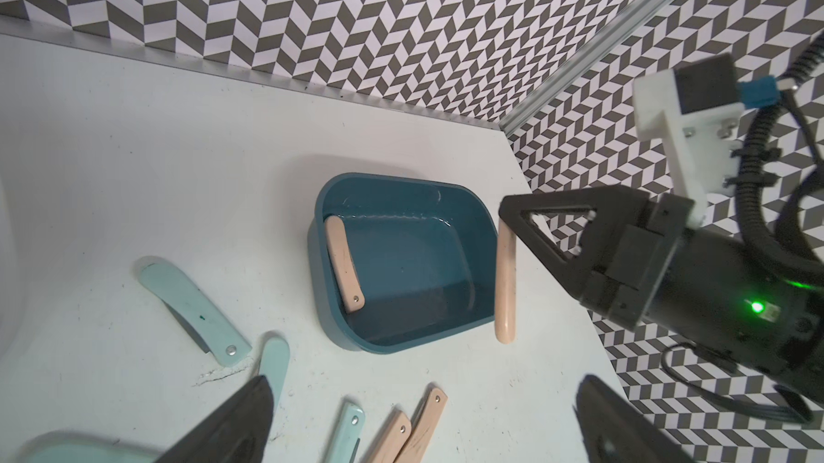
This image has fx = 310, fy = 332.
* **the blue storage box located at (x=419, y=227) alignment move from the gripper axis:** right 13 mm; down 129 mm
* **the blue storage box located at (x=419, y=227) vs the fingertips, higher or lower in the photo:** higher
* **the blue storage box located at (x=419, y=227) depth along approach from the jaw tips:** 312 mm
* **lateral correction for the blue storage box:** right
